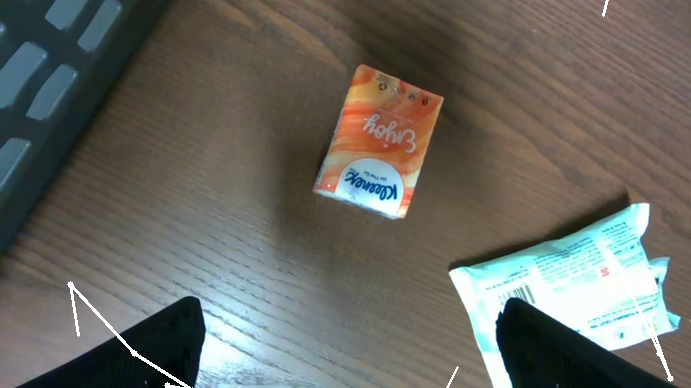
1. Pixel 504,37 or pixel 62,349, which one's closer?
Pixel 62,349.
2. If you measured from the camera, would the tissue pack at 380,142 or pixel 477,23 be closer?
The tissue pack at 380,142.
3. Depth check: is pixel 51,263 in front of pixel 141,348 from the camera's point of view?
No.
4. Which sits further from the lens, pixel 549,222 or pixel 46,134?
Pixel 549,222.
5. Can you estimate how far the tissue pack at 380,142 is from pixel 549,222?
13 centimeters.
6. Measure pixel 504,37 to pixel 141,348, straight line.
26 centimeters.
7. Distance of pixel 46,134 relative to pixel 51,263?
8 centimeters.
